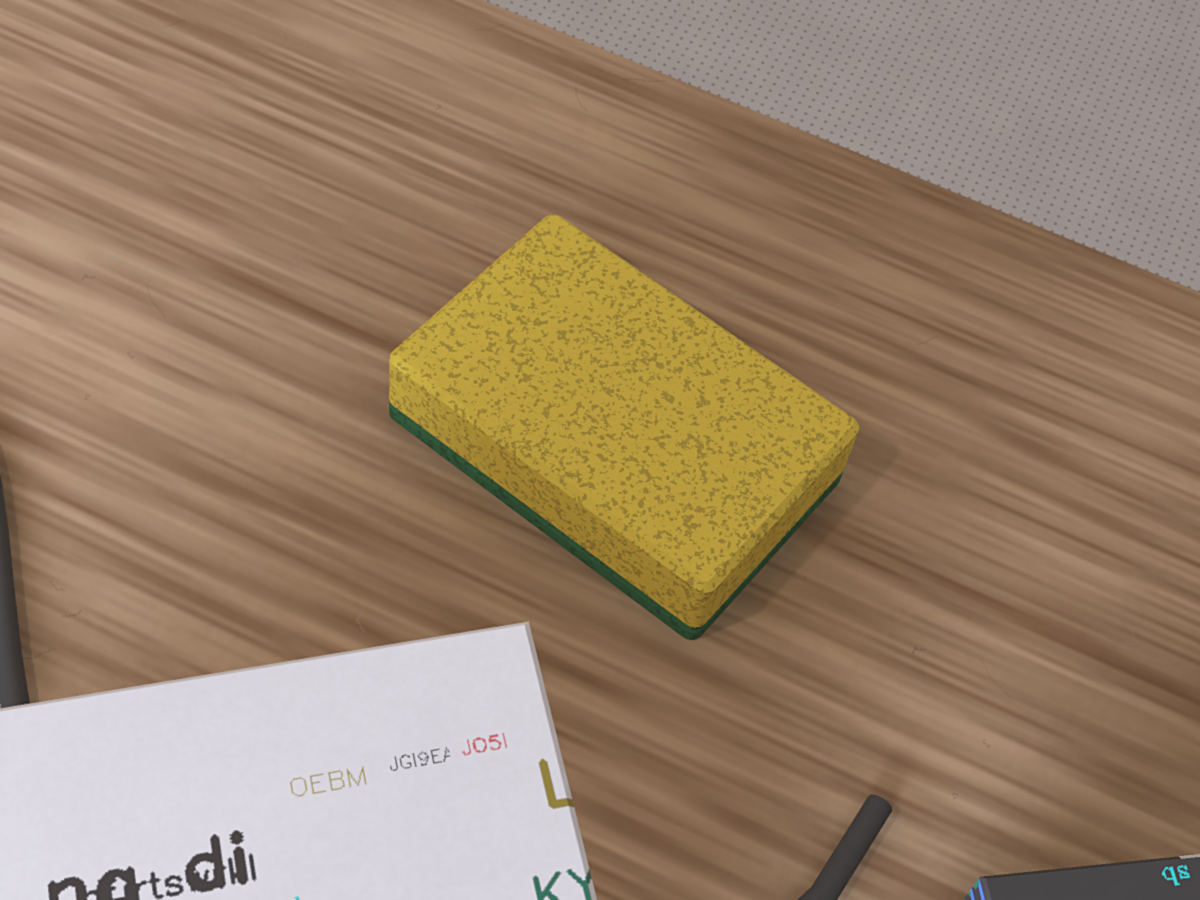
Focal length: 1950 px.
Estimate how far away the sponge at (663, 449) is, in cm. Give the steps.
Real size ≈ 11.0 cm
Endpoints: (457, 294), (786, 541)
Apparent size = √((786 - 457)² + (541 - 294)²) = 411 px
Depth = focal length × real size / apparent size = 1950 × 11.0 / 411 = 52.2 cm
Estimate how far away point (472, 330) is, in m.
0.52
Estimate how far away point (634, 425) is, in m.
0.51
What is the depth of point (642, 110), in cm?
60.9
